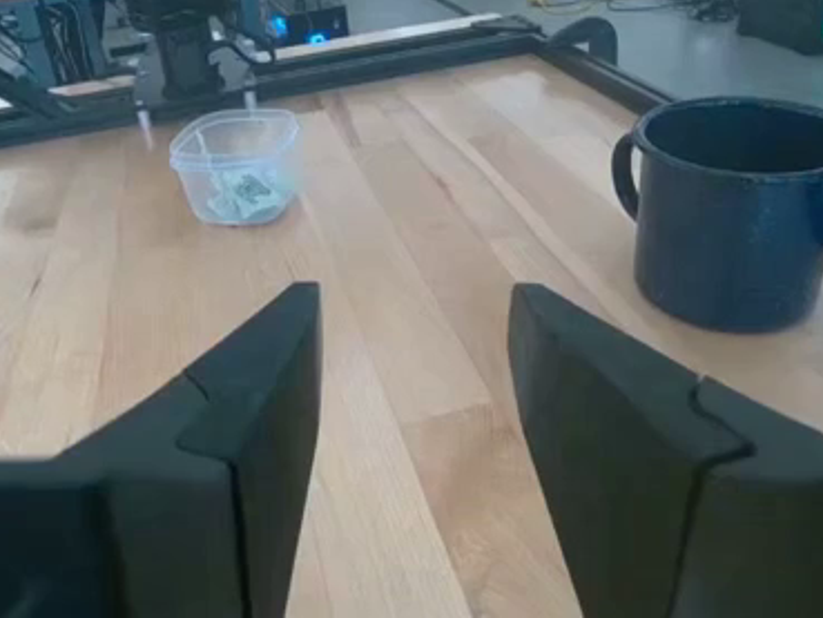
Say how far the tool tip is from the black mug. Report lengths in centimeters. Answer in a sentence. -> Distance is 27.3 cm.
